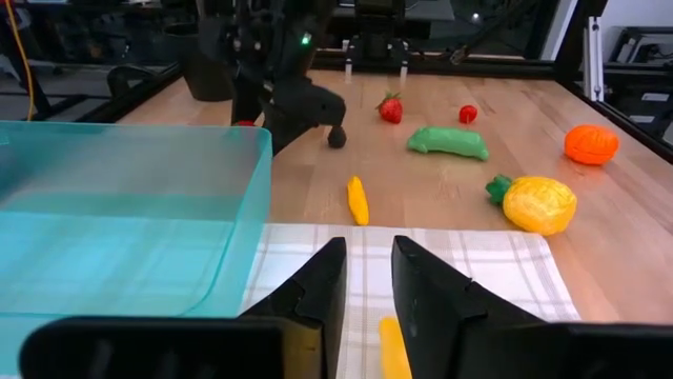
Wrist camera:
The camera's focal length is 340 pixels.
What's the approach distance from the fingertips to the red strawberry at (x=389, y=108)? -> Approximately 15 in.
